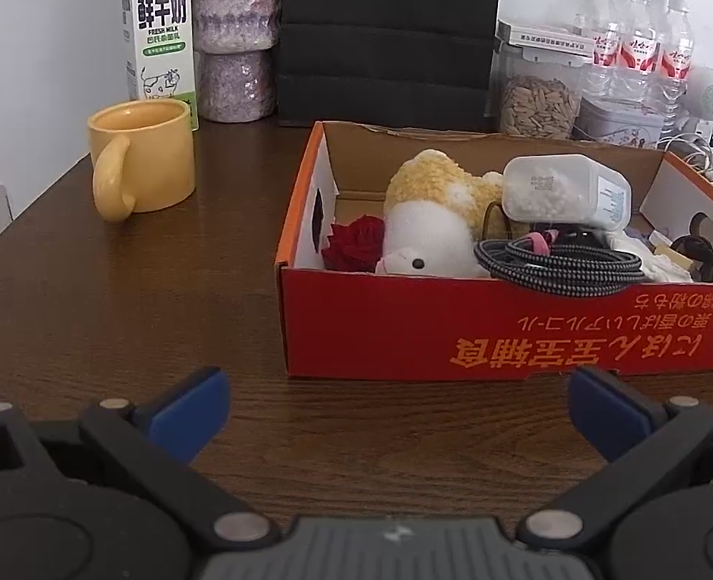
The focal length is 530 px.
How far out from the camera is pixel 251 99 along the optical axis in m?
0.635

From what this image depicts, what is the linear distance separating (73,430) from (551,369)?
0.825ft

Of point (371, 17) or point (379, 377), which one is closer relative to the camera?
point (379, 377)

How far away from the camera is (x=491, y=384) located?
286mm

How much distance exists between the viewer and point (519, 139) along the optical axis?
43.3 cm

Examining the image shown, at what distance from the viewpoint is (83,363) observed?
28.7 centimetres

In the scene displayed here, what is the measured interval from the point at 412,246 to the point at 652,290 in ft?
0.445

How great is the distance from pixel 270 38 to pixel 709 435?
63.0 centimetres

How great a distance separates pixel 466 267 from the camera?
29.9cm

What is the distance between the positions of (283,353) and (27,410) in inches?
6.12

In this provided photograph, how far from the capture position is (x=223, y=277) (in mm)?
365

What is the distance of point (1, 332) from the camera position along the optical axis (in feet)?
0.987

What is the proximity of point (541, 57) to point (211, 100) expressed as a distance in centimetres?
41.0

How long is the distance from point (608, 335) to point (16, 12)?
913mm

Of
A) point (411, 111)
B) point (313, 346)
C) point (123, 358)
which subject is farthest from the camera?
point (411, 111)

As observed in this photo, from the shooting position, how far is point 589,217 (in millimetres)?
291

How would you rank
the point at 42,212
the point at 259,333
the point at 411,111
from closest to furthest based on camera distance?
the point at 259,333, the point at 42,212, the point at 411,111

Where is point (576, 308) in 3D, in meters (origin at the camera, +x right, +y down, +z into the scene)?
(0.110, 0.011, 0.253)

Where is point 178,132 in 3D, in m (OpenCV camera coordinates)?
(-0.153, -0.130, 0.423)

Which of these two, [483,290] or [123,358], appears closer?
[483,290]

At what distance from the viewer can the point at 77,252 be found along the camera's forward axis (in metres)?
0.383

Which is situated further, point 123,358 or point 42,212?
point 42,212

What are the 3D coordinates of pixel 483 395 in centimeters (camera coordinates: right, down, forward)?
(6.8, 5.8, 28.0)
